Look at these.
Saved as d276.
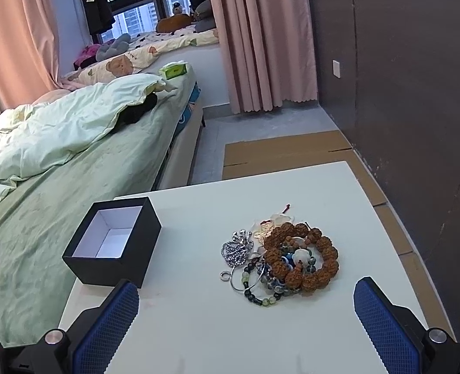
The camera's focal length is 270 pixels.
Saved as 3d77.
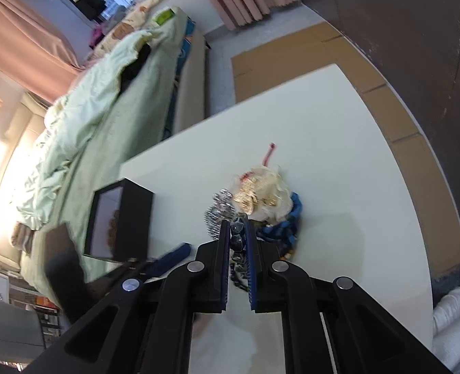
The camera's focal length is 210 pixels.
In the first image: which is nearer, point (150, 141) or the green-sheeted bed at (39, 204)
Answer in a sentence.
I'd say the green-sheeted bed at (39, 204).
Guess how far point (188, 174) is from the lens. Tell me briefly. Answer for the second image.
Looks like 29.5 centimeters.
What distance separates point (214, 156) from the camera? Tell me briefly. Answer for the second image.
Depth: 28.1 centimeters.
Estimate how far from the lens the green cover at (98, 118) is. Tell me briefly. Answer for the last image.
Looks like 64.7 centimeters.
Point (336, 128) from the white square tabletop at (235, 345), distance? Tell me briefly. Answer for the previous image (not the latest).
approx 151.7 centimeters
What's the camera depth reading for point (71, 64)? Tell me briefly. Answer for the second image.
Close to 124.0 centimeters.
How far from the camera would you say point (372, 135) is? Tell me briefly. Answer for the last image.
Roughly 17.4 centimeters.
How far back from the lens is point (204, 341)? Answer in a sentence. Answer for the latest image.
I'd estimate 18.7 centimeters.
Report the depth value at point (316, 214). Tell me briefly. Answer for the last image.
Maybe 18.4 centimeters.
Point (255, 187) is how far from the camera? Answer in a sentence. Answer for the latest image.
It's about 22.2 centimeters away.
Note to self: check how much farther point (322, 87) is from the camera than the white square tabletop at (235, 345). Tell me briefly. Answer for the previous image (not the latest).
Roughly 142.1 centimeters farther from the camera.
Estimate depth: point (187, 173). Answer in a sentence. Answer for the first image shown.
That's 117.2 centimeters.
